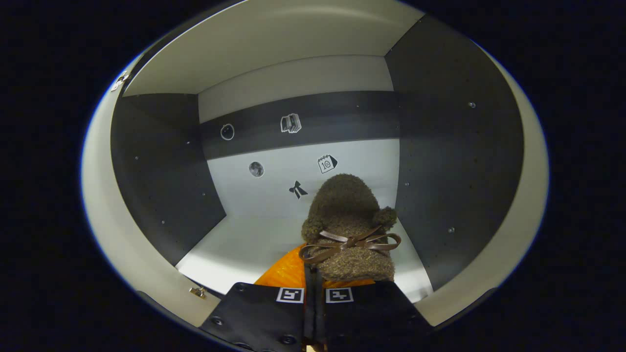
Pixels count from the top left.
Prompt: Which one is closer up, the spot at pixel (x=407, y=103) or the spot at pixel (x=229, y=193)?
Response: The spot at pixel (x=407, y=103).

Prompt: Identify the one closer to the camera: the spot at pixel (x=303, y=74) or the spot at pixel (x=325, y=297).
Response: The spot at pixel (x=325, y=297).

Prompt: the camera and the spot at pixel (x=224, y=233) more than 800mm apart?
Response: No.

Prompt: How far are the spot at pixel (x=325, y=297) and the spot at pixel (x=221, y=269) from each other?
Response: 269mm.

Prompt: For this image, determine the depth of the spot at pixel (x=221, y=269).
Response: 211mm.

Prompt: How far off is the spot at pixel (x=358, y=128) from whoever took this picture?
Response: 295mm.

